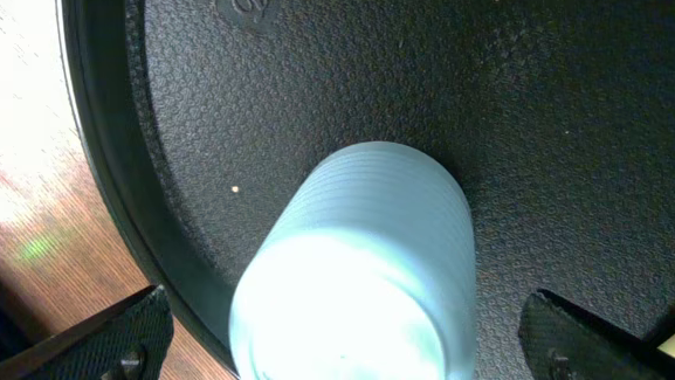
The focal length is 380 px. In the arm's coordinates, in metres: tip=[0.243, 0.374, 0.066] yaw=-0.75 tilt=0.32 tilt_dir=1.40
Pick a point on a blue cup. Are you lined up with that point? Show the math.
Blue cup: at (362, 275)
Going straight down, the gripper lands at: (345, 307)
Gap right in the picture: about 0.006 m
Gap up in the picture: about 0.015 m
Picture right, in the arm's axes = (cos(yaw), sin(yaw)) = (cos(-0.75), sin(-0.75)) = (0.732, -0.682)
Picture up, in the arm's axes = (-sin(yaw), cos(yaw)) = (0.682, 0.732)
Move = gap right * picture right + gap up * picture up = 0.006 * (0.732, -0.682) + 0.015 * (0.682, 0.732) = (0.015, 0.007) m
Goal = tip + move = (0.243, 0.374) + (0.015, 0.007) = (0.258, 0.381) m
Distance to move = sqrt(0.015^2 + 0.007^2) = 0.017 m
Lined up (within 0.02 m)? 0.017 < 0.02, so yes
